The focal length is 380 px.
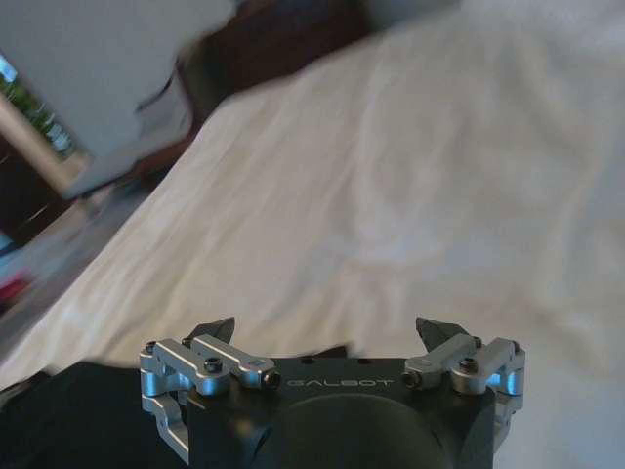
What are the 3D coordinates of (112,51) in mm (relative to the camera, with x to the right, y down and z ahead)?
(-1743, -1668, 3379)

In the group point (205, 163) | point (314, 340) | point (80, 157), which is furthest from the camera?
point (80, 157)

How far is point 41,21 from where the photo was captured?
3.312m

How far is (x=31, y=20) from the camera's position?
3.311m

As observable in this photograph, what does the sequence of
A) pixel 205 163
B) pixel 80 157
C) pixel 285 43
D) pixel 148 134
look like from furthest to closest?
1. pixel 80 157
2. pixel 148 134
3. pixel 285 43
4. pixel 205 163

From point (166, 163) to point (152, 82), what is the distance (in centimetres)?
222.4

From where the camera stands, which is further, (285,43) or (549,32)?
(285,43)

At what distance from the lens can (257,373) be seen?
0.400 feet

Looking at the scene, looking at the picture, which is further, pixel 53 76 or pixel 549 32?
pixel 53 76

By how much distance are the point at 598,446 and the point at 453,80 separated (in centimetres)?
61.2

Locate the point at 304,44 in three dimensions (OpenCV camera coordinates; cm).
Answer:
(-2.8, -136.6, 268.2)

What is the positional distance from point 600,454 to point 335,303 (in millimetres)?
250

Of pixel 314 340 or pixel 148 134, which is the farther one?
pixel 148 134

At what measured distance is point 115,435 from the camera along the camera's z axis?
394 millimetres

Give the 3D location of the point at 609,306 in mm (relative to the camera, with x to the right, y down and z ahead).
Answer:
(219, 50, 275)

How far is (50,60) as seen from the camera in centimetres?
351.1

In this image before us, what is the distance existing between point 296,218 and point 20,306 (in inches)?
120.79

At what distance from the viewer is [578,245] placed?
0.327m

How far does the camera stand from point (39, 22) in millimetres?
3319

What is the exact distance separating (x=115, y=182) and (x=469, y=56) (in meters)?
3.301

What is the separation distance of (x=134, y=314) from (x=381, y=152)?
1.475ft

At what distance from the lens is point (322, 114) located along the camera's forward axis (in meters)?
0.879

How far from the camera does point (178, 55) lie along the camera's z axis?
8.599 feet
